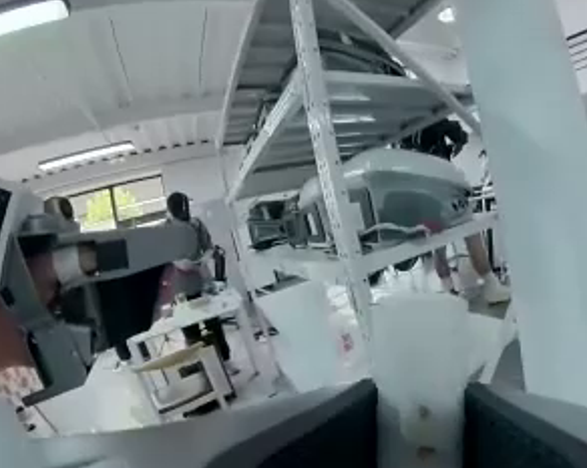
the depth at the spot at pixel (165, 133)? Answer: 479 centimeters.
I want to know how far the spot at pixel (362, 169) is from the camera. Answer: 71 centimeters.
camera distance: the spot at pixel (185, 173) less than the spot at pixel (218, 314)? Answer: No.
